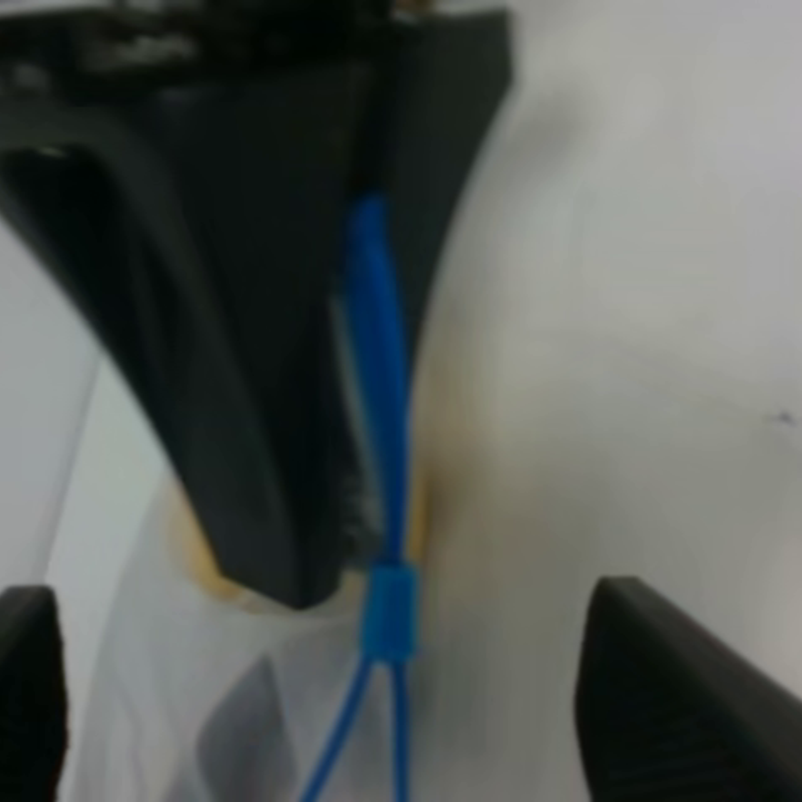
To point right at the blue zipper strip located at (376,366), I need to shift 1 cm to the right and 3 cm up.
